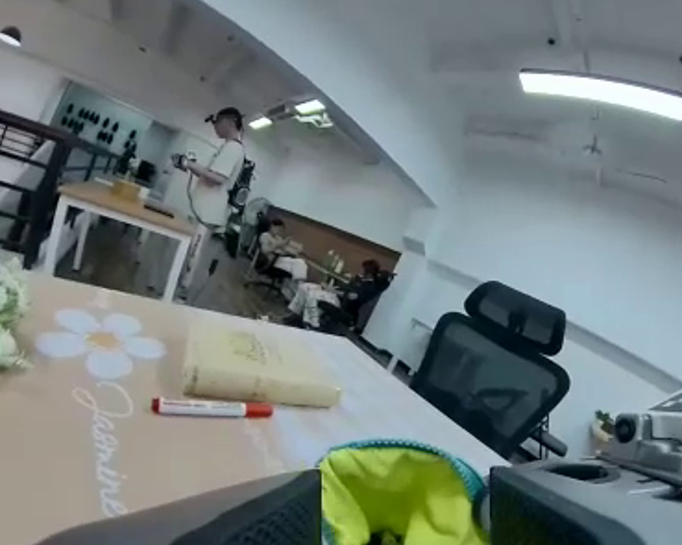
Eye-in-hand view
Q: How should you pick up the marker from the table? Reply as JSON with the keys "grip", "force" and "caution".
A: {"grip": "close the jaws across the middle of the barrel", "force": "light to moderate", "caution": "avoid pulling on the cap so it stays on"}
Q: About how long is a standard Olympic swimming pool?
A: A standard Olympic swimming pool is 50 metres long.
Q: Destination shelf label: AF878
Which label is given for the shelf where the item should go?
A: The shelf label given is AF878.
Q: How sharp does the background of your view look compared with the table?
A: The background looks soft and lacks fine detail, while the things on the table are somewhat clearer.
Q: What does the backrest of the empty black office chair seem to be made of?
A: Mesh fabric
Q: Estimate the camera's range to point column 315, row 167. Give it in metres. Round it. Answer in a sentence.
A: Judging by eye, point column 315, row 167 is 5.8 m from the camera.
